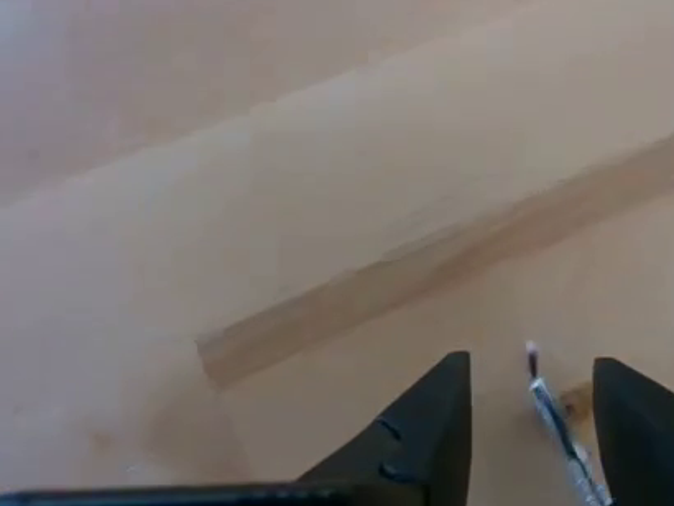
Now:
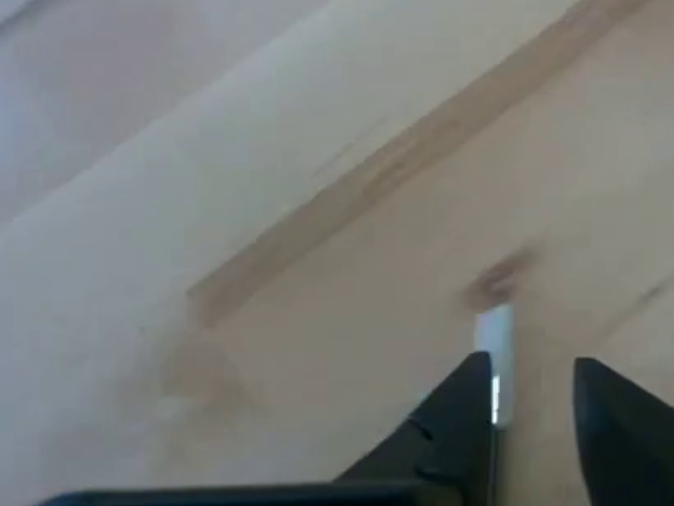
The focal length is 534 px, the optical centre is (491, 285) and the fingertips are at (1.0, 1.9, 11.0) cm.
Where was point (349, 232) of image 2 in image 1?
[407, 313]
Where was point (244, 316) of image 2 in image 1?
[261, 383]
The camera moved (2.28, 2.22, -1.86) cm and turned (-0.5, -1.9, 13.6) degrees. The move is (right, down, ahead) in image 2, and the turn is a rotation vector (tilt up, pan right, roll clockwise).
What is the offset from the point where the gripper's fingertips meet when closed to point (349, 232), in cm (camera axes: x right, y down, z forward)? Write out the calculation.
Match in image 1: (407, 313)
Lens distortion: small
Without the rotation = (407, 313) rotated by (0.5, 1.9, -13.6) degrees = (433, 325)
Parallax in y = 325 - 232 = 93 px
Pixels from centre = 325 - 285 = 40 px
Depth = (focal length * move down - pixels from centre * move ahead) / parallax = (534 * 2.22 - 40 * (-1.86)) / 93 = (1185.48 - (-74.4)) / 93 = 1259.88 / 93 = 13.5 cm
Right of the camera = (x - centre x) * depth / focal length = (349 - 491) * 13.5 / 534 = -3.6 cm
Down from the camera = (y - centre y) * depth / focal length = (232 - 285) * 13.5 / 534 = -1.3 cm
Offset = (right, down, depth) - fingertips = (-3.6, -1.3, 13.5) - (1.0, 1.9, 11.0) = (-4.6, -3.2, 2.5) cm
Between the fingers? no
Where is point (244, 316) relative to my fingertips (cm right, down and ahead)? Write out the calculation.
Match in image 1: (261, 383)
Lens distortion: small
Without the rotation = (261, 383) rotated by (0.5, 1.9, -13.6) degrees = (310, 425)
Parallax in y = 425 - 316 = 109 px
Pixels from centre = 425 - 285 = 140 px
Depth = (focal length * move down - pixels from centre * move ahead) / parallax = (534 * 2.22 - 140 * (-1.86)) / 109 = (1185.48 - (-260.4)) / 109 = 1445.88 / 109 = 13.3 cm
Right of the camera = (x - centre x) * depth / focal length = (244 - 491) * 13.3 / 534 = -6.2 cm
Down from the camera = (y - centre y) * depth / focal length = (316 - 285) * 13.3 / 534 = 0.8 cm
Offset = (right, down, depth) - fingertips = (-6.2, 0.8, 13.3) - (1.0, 1.9, 11.0) = (-7.2, -1.1, 2.3) cm
Between the fingers? no
